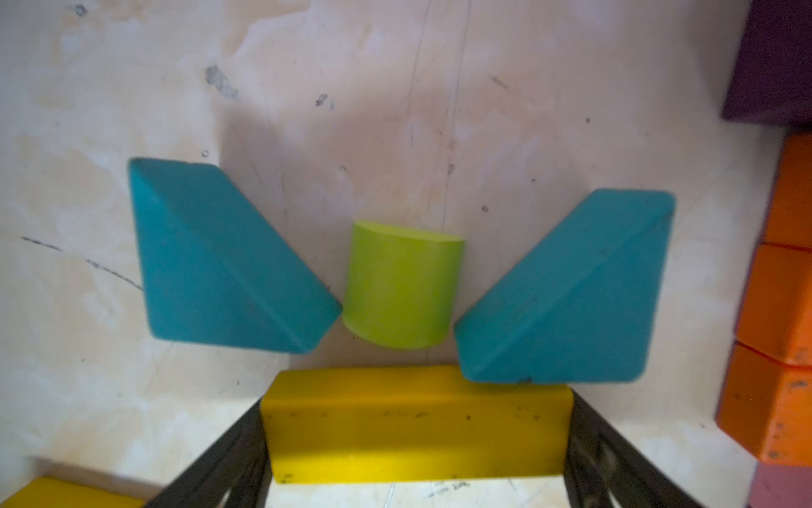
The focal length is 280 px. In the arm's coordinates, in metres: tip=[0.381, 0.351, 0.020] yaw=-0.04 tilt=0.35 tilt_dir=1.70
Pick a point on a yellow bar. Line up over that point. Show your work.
Yellow bar: at (417, 439)
Where the gripper would land: (409, 413)
Offset right in the image ≈ 0.003 m
Offset up in the image ≈ 0.001 m
Image right, in the arm's axes = (cos(yaw), sin(yaw)) = (cos(-0.04), sin(-0.04)) = (0.999, -0.040)
Image up, in the arm's axes = (-sin(yaw), cos(yaw)) = (0.040, 0.999)
Move = offset right × image right + offset up × image up = 0.003 × (0.999, -0.040) + 0.001 × (0.040, 0.999) = (0.003, 0.001) m
Target = tip + move = (0.381, 0.351) + (0.003, 0.001) = (0.384, 0.352) m
Length of the move = √(0.003² + 0.001²) = 0.003 m
Lined up before moving (within 0.02 m)? 0.003 < 0.02, so yes
